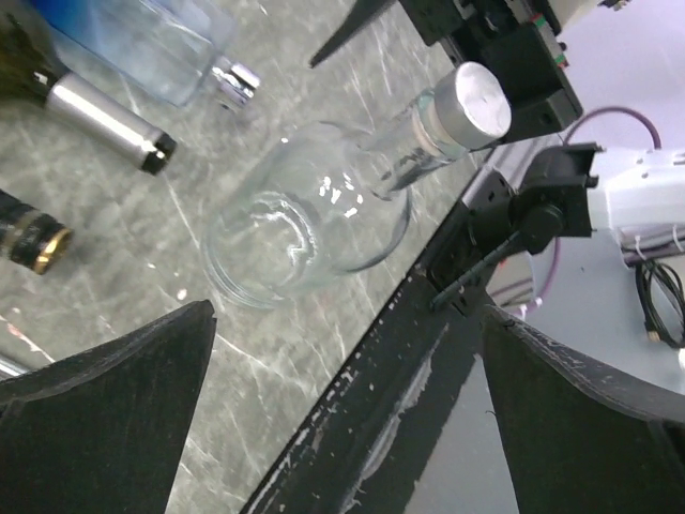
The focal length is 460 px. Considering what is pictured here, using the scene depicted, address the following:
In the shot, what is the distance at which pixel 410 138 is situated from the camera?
199mm

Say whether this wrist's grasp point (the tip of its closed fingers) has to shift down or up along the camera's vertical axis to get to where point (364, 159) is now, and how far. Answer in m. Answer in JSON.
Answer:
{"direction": "up", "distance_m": 0.067}

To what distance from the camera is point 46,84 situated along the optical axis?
0.881ft

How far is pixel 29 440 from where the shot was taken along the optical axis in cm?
7.0

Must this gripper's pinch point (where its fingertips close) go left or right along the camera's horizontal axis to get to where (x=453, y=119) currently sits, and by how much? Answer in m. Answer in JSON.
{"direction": "right", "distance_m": 0.042}

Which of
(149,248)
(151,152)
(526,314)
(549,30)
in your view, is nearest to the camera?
(549,30)

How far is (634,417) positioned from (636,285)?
779 millimetres

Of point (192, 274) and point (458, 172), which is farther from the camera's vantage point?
point (458, 172)

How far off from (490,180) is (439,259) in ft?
0.514

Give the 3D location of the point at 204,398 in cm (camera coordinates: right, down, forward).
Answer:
(-9.6, 10.0, 32.8)

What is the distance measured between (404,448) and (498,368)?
0.301 meters

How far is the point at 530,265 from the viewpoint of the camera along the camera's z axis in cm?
57.1

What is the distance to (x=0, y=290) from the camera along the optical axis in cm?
28.3

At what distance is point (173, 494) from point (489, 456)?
29.9 cm

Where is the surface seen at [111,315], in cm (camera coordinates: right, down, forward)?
(-15.2, 3.9, 31.1)

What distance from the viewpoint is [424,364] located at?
17.17 inches

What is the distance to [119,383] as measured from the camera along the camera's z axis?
3.70 inches

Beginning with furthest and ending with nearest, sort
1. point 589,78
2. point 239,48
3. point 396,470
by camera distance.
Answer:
1. point 589,78
2. point 239,48
3. point 396,470

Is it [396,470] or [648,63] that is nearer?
[396,470]

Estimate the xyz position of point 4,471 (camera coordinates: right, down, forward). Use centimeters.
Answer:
(-4.7, 3.0, 6.5)

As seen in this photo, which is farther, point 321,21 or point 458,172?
point 458,172

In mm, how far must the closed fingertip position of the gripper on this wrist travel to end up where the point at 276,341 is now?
230

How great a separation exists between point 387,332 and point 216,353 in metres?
0.160

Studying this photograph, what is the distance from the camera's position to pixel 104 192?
1.080 feet

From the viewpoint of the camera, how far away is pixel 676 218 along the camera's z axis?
0.359 meters

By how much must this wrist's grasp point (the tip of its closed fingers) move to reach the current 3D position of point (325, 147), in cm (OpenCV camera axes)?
(-1.0, -7.5, 9.1)

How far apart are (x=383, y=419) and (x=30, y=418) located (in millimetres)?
358
